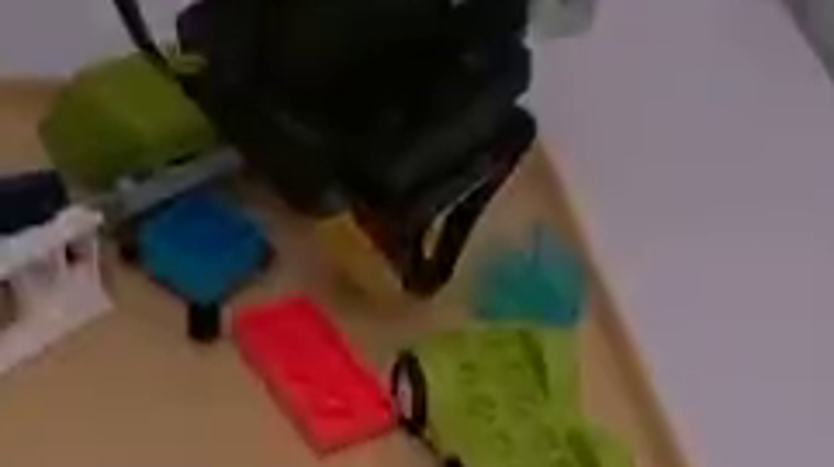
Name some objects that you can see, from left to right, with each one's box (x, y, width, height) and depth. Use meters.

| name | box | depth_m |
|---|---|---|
| blue toy block | [135, 190, 138, 118] | 0.498 |
| red toy block | [232, 294, 163, 159] | 0.485 |

